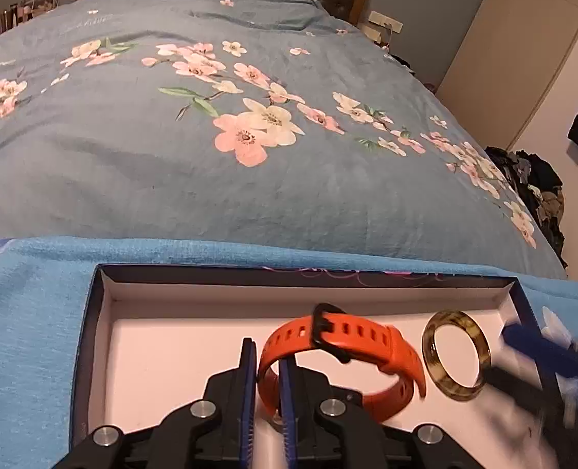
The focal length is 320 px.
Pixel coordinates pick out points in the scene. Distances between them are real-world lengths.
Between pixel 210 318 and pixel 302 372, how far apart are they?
0.248 ft

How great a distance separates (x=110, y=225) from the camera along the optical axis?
0.867 feet

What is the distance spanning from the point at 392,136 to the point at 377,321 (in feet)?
1.713

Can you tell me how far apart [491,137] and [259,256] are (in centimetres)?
213.4

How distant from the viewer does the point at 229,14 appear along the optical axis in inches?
36.85

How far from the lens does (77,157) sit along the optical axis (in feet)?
0.886

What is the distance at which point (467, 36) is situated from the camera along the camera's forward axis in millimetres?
1773

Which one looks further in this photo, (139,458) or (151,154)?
(151,154)

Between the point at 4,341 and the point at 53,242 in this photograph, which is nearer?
the point at 4,341

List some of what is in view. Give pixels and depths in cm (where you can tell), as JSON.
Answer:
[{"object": "orange watch strap", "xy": [339, 361]}, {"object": "blue floral duvet", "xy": [185, 139], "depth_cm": 32.1}, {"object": "translucent olive-brown bangle", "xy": [457, 356]}, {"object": "shallow white box", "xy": [168, 304], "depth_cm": 14.4}]

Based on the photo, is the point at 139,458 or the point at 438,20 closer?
the point at 139,458

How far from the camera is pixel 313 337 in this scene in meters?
0.091

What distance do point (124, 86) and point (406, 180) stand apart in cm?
42.6

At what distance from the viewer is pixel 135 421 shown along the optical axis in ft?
0.354

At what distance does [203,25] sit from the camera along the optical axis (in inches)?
27.71

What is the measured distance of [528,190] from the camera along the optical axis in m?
1.190

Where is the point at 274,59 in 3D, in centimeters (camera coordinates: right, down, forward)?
(-2.7, -43.1, 69.4)

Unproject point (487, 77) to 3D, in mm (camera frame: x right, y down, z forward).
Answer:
(1373, -1111, 1662)
